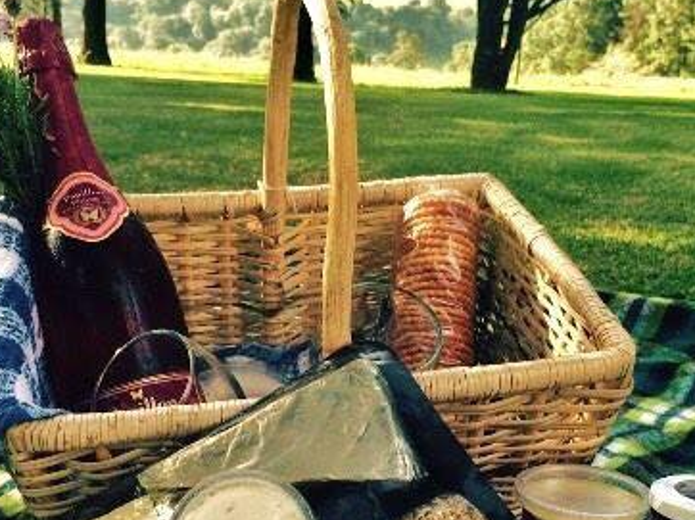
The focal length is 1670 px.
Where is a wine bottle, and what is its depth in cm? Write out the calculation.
Location: (96, 260)
Endpoints: (35, 18), (135, 405)
Size in the image = sqrt((135 - 35)**2 + (405 - 18)**2) = 400 px
Real size ~ 25.5 cm
Depth = focal length * real size / size in the image = 1670 * 25.5 / 400 = 106.5 cm
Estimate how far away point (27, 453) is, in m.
0.85
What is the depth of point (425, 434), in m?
0.87
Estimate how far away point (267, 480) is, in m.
0.83
